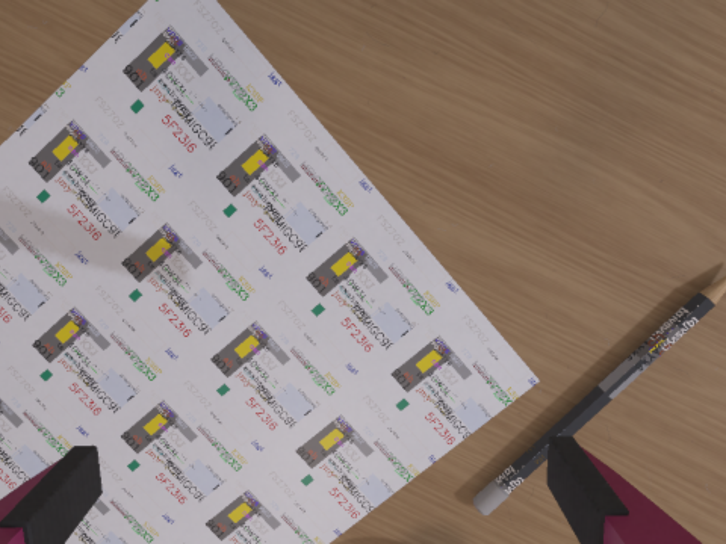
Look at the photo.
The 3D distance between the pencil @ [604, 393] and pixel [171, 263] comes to 7.0 inches.
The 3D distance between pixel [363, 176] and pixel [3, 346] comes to 6.5 inches.
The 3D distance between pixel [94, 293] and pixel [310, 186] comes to 3.9 inches.
